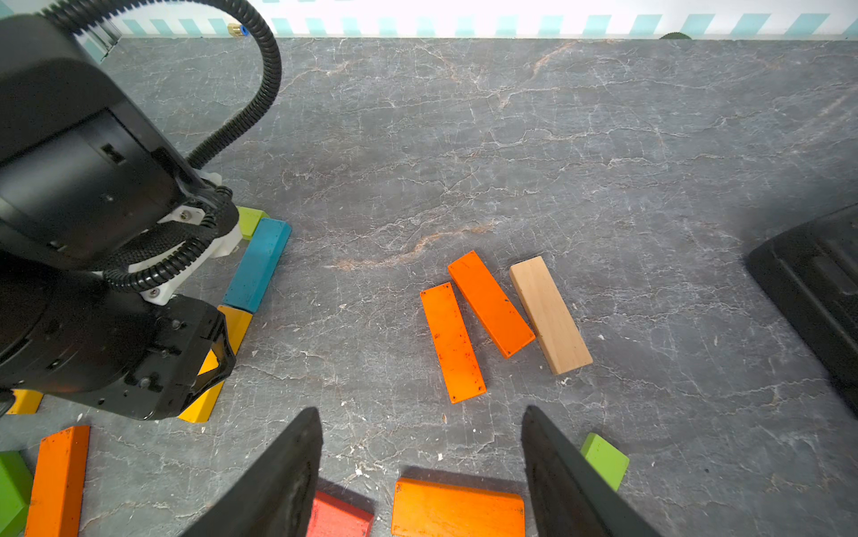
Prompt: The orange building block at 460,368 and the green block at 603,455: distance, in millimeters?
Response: approximately 112 millimeters

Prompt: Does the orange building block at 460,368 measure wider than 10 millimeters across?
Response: yes

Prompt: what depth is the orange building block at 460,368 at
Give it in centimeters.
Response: approximately 24.4 centimeters

